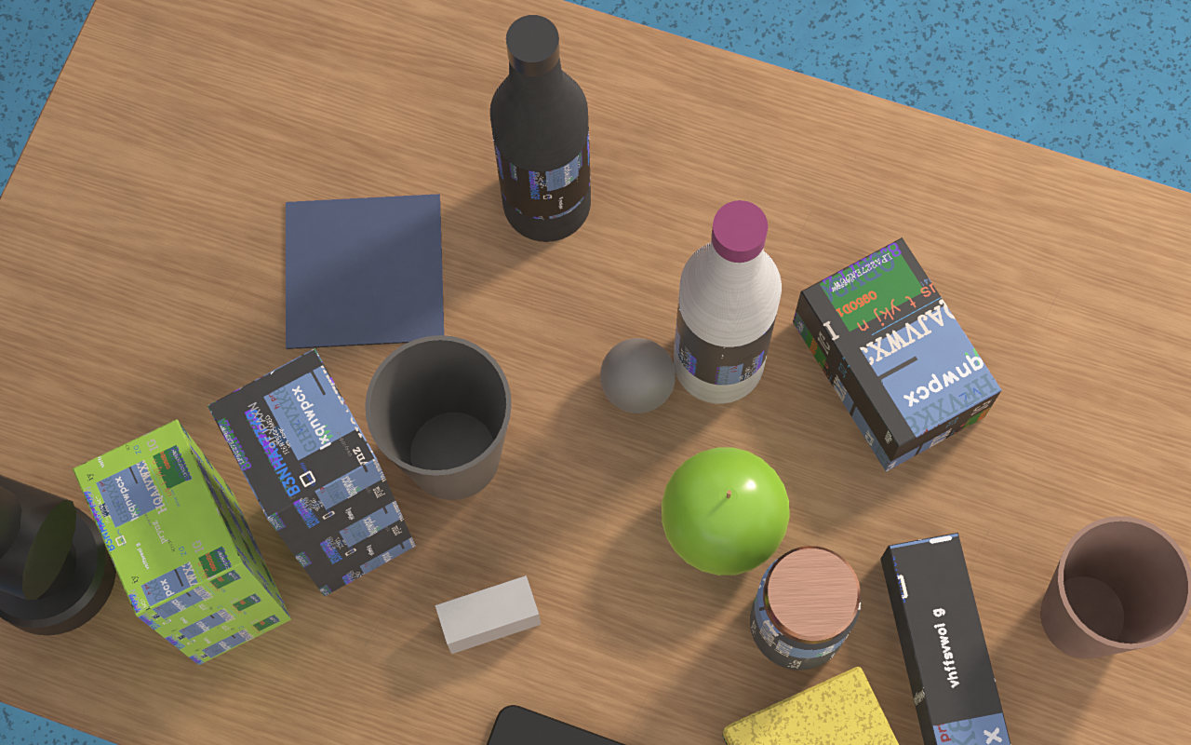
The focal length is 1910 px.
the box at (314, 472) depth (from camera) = 1.020m
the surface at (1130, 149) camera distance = 2.296m
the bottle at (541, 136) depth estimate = 1.140m
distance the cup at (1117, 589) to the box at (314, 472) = 0.517m
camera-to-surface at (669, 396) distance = 1.227m
